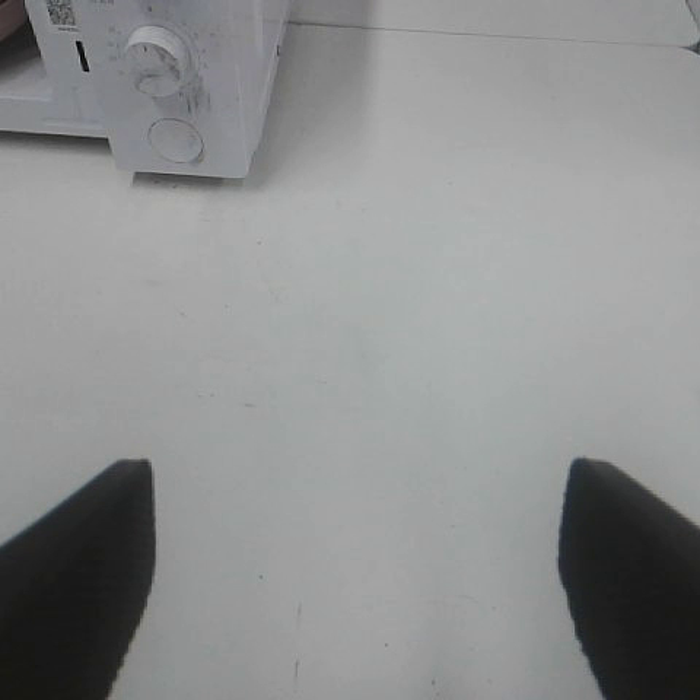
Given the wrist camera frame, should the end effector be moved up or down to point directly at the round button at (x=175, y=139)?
Up, in its own frame.
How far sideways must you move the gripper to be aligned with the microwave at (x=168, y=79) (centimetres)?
Something like 10.8 cm to the left.
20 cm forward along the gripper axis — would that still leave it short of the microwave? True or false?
True.
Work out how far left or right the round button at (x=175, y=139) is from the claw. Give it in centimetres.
That's 11.7 cm to the left.
